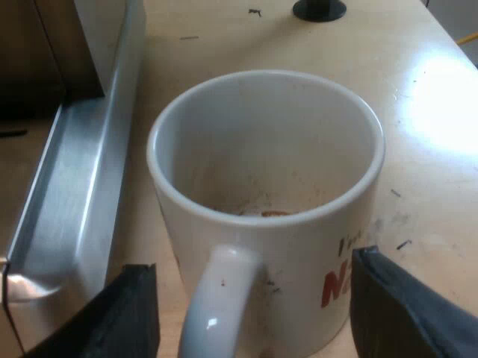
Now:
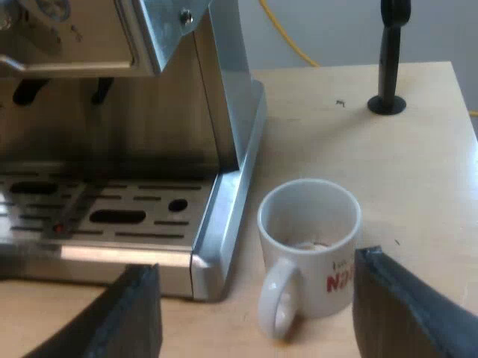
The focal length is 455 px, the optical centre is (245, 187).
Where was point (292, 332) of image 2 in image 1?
out of view
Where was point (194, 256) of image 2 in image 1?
[12, 277]
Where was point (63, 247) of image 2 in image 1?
out of view
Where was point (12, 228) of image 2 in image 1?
out of view
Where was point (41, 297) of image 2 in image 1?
out of view
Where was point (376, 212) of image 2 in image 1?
hidden
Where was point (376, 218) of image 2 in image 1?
hidden
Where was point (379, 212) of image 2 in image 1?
hidden
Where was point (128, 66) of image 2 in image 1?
out of view
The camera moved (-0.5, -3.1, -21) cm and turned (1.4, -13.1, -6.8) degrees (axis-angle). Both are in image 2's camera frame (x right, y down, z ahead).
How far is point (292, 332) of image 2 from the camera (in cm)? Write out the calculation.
Match in image 1: out of view, so can't triangulate
Depth ≈ 39.3 cm
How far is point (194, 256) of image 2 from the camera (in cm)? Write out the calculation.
Match in image 1: (12, 277)
Lens distortion: small
Corrected for the turn = (12, 277) rotated by (-1.4, 13.1, 6.8) degrees = (122, 260)
Shift in x = 122 − 194 = -72 px
Pixels from centre = 122 − 245 = -123 px
Depth = (focal length × move right − pixels from centre × move ahead) ÷ shift = (455 × (-0.5) − (-123) × (-21)) ÷ (-72) = (-227.5 − 2583) ÷ (-72) = -2810.5 ÷ (-72) = 39.0 cm
